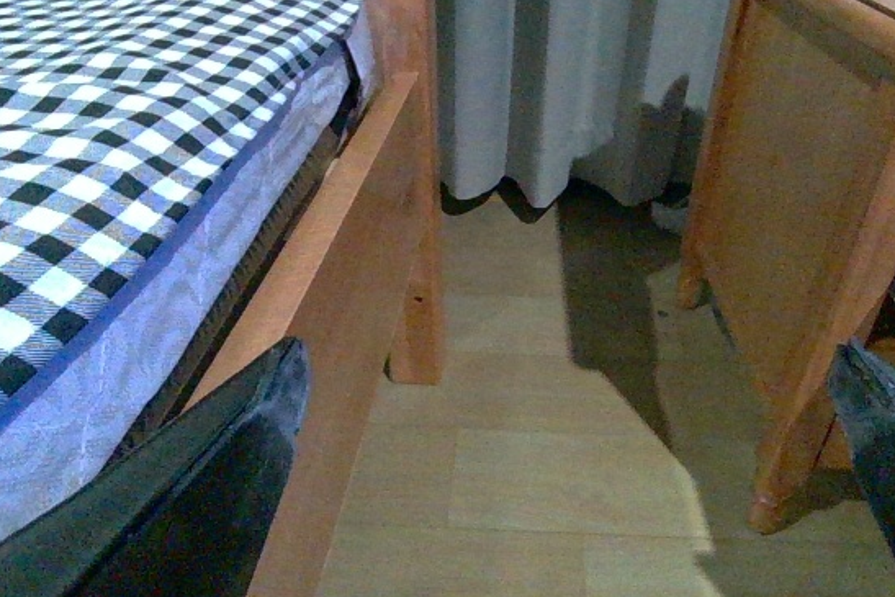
The checked sheet seen at (116, 154) is positioned to the gripper's left.
The along-axis distance from the fingertips to the checked sheet seen at (116, 154) works out to 14.0 cm.
